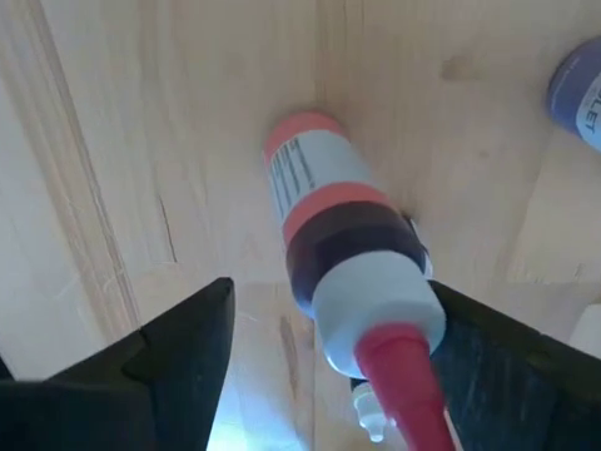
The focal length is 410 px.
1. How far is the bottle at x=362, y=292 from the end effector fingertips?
around 2.9 cm
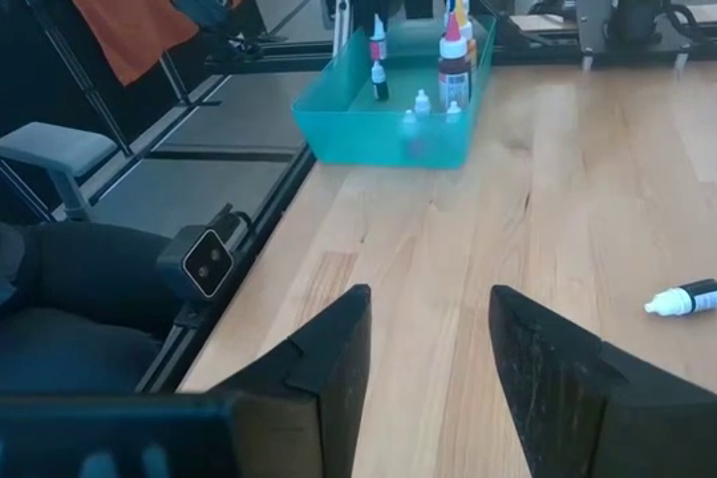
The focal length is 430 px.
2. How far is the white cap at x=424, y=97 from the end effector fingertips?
around 39.3 cm
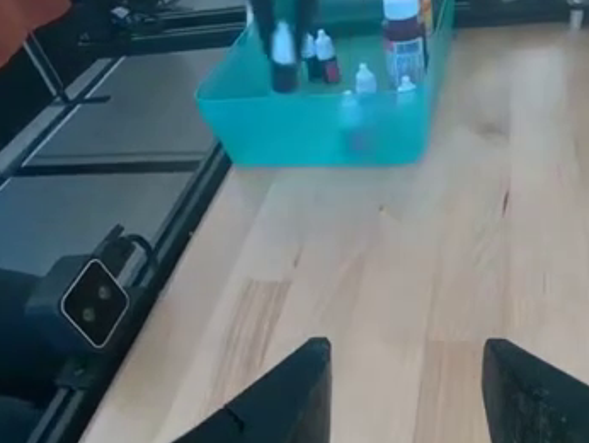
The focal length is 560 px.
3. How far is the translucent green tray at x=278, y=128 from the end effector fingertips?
around 35.8 cm
